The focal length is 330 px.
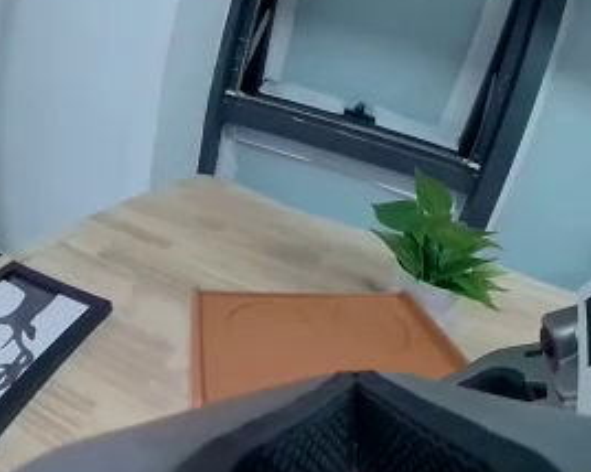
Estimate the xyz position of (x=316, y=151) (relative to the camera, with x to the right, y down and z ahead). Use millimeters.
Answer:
(67, -287, 1099)

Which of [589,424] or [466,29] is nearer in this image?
[589,424]

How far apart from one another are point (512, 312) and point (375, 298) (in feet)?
1.17

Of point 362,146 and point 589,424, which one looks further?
point 362,146

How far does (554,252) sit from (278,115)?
1.09 m

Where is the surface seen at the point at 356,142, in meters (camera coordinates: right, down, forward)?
(0.187, -0.296, 1.006)

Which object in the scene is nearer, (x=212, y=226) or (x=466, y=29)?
(x=212, y=226)

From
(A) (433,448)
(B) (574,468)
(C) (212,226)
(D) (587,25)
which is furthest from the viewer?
(D) (587,25)

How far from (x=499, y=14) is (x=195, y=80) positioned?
1.00 metres

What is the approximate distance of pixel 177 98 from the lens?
0.88 metres

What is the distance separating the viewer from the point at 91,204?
3.280 feet

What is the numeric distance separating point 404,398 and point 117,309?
1.215ft

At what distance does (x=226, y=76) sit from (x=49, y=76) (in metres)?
0.58

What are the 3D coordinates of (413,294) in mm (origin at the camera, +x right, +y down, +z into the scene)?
(139, 72, 378)

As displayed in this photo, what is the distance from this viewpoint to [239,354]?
26.5 centimetres

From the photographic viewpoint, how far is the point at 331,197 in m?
1.15

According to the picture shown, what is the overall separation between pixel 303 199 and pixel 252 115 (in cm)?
34.0

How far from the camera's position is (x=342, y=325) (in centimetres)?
32.1

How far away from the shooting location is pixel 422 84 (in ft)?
3.42

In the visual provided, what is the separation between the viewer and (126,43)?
77.8cm

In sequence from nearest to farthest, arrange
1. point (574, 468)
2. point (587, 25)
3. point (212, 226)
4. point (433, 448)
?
point (574, 468) → point (433, 448) → point (212, 226) → point (587, 25)

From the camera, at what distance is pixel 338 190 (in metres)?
1.14

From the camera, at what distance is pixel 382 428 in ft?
0.28
